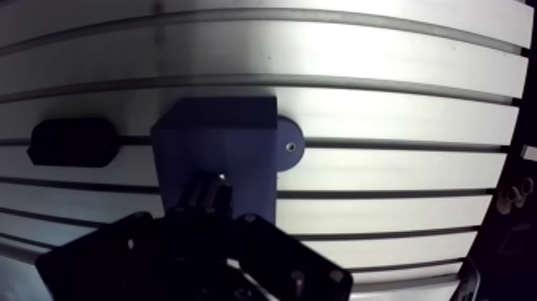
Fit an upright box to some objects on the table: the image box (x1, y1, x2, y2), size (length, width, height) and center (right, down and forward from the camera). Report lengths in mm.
1. black plastic part: [27, 118, 120, 167]; [102, 40, 20]; [-180, -9, 238] mm

